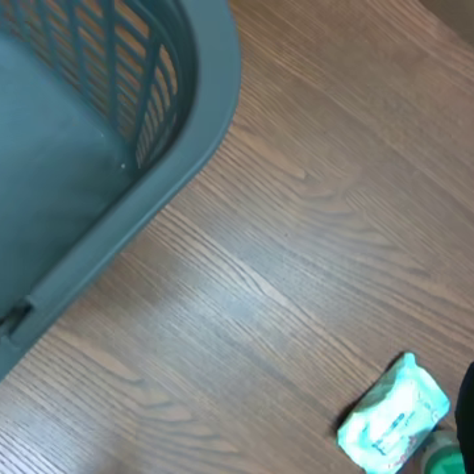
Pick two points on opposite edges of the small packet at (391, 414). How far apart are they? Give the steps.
Physical span ≈ 7.3 cm
Endpoints: (368, 393), (422, 441)
Span in pixels = √((422 - 368)² + (441 - 393)²) = 72 px
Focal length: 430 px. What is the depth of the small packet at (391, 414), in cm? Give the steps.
Distance from the camera = focal length · physical span / span in pixels = 430 · 7.3 / 72 = 43.6 cm
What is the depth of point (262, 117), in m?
0.476
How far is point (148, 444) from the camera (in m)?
0.443
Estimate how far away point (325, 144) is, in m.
0.483
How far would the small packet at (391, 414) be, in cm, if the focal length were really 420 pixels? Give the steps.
Distance from the camera = focal length · physical span / span in pixels = 420 · 7.3 / 72 = 42.6 cm
